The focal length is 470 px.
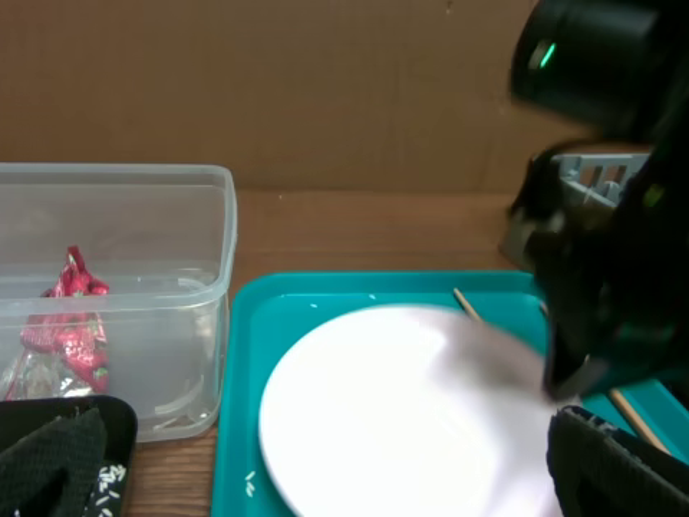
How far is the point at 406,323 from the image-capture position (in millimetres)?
352

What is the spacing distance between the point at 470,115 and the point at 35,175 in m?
0.484

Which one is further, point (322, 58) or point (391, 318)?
point (322, 58)

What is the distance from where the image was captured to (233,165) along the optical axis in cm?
59.3

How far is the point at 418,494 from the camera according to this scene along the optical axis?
0.253 metres

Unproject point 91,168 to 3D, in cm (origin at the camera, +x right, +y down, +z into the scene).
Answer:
(-19.9, -7.0, 35.7)

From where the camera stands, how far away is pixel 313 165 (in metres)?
0.606

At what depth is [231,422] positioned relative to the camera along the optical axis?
27.7cm

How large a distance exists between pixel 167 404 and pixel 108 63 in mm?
424

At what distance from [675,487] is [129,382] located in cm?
24.7

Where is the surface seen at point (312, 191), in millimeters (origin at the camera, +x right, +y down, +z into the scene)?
(-43, -88, 617)

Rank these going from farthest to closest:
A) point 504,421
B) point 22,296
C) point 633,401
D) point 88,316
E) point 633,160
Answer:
point 633,160, point 22,296, point 633,401, point 504,421, point 88,316

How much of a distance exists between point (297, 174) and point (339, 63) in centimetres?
14.5

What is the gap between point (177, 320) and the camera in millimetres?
232

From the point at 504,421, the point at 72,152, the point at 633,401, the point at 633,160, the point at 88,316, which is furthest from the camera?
the point at 72,152

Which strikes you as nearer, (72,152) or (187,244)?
(187,244)

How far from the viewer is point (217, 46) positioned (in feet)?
1.698

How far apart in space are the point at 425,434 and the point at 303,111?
1.357 ft

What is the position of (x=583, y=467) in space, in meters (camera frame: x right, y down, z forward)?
(0.043, 0.038, 0.084)

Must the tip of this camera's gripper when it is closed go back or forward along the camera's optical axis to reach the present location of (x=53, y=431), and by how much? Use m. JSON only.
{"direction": "back", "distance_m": 0.019}

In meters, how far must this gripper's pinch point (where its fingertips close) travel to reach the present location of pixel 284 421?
0.197

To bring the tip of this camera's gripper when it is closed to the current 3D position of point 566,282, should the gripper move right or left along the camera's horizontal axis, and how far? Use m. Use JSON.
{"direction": "right", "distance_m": 0.109}

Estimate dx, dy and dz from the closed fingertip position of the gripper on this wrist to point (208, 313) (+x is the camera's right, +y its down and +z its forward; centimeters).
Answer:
(-6.5, -0.6, 14.0)

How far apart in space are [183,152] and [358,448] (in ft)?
1.447

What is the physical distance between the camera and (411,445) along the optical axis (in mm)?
280

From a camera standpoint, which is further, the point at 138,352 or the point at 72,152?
the point at 72,152

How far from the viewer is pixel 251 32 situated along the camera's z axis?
51.5 centimetres
